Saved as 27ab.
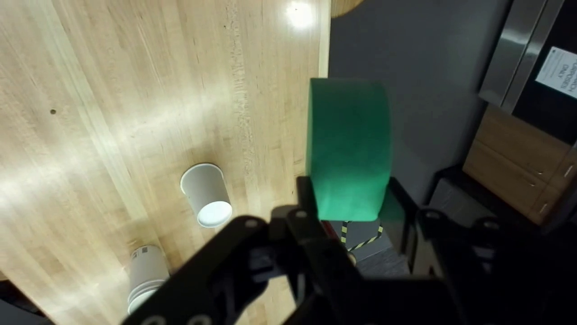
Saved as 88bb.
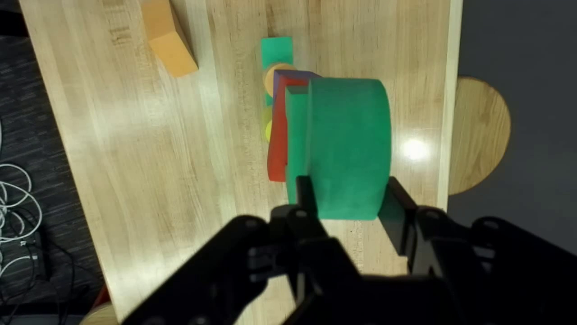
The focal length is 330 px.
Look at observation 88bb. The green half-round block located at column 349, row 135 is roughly 4 centimeters across.
